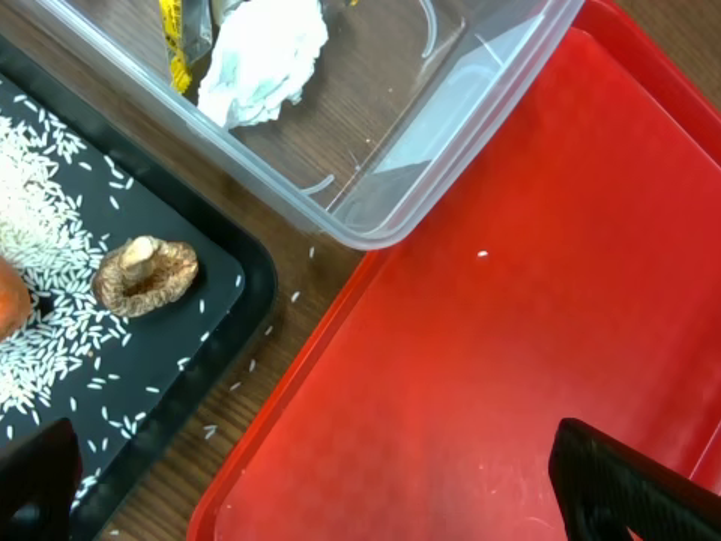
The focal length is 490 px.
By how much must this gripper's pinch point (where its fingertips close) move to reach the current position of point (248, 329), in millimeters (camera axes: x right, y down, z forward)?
(-48, -4, 148)

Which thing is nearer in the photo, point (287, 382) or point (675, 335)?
point (287, 382)

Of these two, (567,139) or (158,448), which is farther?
(567,139)

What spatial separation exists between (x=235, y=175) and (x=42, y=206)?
0.092 metres

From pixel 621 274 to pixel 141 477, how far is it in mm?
307

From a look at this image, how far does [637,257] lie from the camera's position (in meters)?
0.333

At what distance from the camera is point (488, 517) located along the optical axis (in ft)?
0.984

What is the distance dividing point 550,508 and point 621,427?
0.071 m

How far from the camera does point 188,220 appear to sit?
0.238 metres

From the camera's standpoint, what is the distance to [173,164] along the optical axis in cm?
23.7

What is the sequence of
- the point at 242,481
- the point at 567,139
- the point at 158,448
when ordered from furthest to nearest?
1. the point at 567,139
2. the point at 242,481
3. the point at 158,448

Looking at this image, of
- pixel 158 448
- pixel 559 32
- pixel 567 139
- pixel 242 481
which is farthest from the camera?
pixel 567 139

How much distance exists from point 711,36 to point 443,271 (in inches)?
10.19

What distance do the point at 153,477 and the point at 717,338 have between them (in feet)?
1.232

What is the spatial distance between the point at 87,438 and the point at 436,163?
0.205 meters

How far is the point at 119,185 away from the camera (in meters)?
0.227

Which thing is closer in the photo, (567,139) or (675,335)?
(567,139)

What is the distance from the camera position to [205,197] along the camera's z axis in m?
0.226

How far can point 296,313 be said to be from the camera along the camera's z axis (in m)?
0.260

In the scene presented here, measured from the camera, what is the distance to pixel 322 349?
0.851ft

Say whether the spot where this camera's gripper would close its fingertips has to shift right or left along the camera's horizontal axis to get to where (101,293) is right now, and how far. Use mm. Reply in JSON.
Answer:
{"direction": "left", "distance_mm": 102}

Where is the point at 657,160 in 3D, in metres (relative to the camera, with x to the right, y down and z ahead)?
(0.195, -0.073, 0.337)

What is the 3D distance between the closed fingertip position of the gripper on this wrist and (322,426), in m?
0.176

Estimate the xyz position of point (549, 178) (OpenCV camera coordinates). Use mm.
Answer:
(115, -57, 309)

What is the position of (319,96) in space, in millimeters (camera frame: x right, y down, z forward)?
(-23, -94, 262)

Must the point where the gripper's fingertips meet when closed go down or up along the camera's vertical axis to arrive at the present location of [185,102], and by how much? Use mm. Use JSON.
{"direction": "up", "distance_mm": 88}

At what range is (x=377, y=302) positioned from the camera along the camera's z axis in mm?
273
